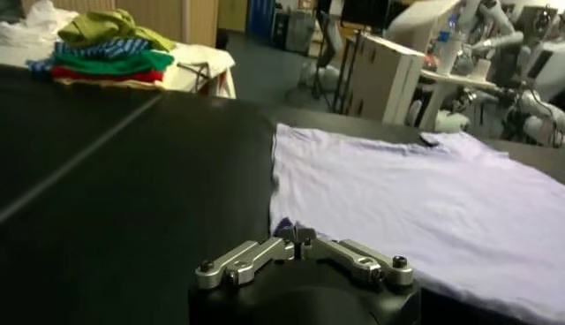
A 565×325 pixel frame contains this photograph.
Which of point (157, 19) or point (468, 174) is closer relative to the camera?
point (468, 174)

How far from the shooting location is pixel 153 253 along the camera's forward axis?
0.28 m

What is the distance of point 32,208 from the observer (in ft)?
1.00

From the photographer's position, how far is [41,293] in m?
0.23

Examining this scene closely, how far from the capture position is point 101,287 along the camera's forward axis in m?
0.24

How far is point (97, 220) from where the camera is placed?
305 mm

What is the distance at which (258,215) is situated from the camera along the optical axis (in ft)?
1.15

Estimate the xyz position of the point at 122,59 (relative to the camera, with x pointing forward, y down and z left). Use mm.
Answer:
(656, -236, 366)

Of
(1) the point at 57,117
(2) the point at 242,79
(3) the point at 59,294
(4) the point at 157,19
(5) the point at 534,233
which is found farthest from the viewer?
(2) the point at 242,79

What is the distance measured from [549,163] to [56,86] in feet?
3.49

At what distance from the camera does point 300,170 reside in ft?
1.47

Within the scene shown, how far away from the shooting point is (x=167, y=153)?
437 millimetres

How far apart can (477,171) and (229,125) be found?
463 millimetres

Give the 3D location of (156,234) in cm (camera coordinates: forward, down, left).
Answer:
(30.1, 7.4, 13.2)

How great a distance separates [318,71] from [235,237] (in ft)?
11.23

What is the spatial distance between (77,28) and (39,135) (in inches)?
14.19

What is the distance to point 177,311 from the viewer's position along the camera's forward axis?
0.24m

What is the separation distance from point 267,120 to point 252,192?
244 mm

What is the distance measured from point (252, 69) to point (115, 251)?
4281mm

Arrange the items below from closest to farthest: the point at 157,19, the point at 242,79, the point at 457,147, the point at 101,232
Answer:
1. the point at 101,232
2. the point at 457,147
3. the point at 157,19
4. the point at 242,79

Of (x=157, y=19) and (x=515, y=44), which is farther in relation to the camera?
(x=515, y=44)

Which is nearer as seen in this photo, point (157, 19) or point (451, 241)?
point (451, 241)

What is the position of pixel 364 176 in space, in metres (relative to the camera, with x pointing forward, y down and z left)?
(0.461, 0.020, -0.129)
